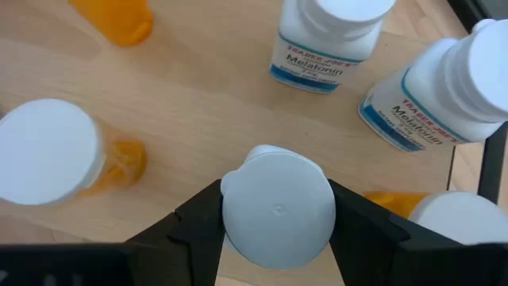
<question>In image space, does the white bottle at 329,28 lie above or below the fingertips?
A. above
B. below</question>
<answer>A</answer>
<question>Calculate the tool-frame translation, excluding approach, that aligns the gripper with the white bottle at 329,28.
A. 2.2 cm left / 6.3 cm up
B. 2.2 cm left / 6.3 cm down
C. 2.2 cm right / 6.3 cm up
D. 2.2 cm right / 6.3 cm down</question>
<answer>C</answer>
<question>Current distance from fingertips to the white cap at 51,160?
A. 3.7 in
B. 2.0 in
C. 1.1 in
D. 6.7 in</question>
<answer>A</answer>
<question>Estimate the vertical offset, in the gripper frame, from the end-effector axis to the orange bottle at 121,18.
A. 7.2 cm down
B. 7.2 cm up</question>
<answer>B</answer>
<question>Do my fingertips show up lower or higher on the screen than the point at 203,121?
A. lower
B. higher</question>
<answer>A</answer>
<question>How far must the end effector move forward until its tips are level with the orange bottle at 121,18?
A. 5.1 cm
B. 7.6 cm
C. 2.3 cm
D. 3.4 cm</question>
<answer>B</answer>
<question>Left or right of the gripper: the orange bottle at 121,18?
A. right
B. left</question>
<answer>B</answer>
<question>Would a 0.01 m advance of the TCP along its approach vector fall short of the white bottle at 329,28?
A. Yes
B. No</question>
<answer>A</answer>
